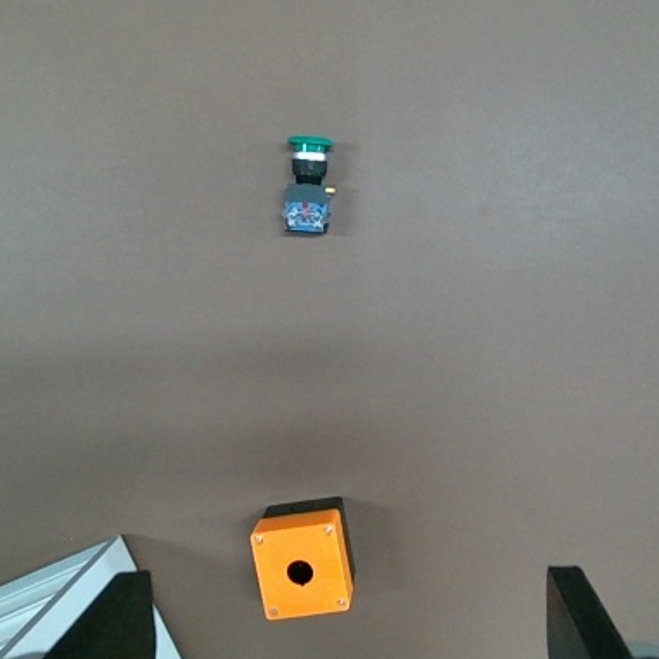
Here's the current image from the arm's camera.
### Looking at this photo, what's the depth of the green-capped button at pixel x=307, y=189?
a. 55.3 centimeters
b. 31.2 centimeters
a. 55.3 centimeters

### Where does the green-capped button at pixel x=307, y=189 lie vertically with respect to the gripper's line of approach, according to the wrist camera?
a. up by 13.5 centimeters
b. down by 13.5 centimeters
a. up by 13.5 centimeters

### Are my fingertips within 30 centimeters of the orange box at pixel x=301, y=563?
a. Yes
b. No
b. No

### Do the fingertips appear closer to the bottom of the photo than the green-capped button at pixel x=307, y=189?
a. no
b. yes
b. yes

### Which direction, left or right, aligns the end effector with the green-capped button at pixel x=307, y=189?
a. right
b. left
b. left

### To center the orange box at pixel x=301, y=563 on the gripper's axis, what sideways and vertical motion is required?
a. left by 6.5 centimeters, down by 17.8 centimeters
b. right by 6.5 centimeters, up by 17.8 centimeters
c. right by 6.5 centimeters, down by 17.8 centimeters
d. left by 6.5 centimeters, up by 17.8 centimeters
a. left by 6.5 centimeters, down by 17.8 centimeters

